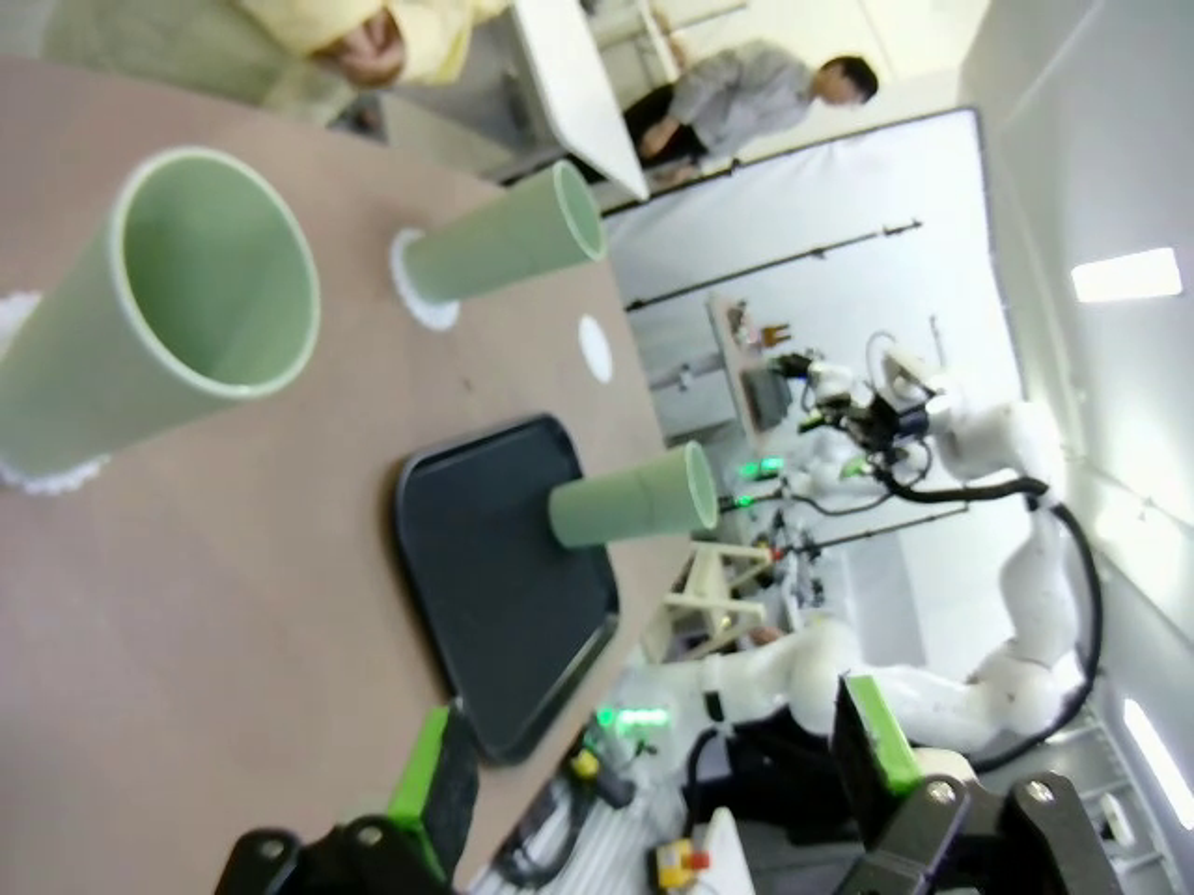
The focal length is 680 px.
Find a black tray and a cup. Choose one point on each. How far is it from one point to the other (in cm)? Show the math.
Black tray: pixel (515, 606), depth: about 59.8 cm
Cup: pixel (183, 316), depth: about 23.5 cm
Gap across the image: about 21.2 cm
Depth gap = 59.8 - 23.5 = 36.3 cm
Total distance = sqrt(gap across the image^2 + depth gap^2) = sqrt(21.2^2 + 36.3^2) = 42.0 cm
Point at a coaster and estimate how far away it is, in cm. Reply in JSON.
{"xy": [437, 316], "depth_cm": 59.5}
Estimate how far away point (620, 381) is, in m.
1.032
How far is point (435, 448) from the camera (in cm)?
52.1
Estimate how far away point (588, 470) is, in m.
0.831
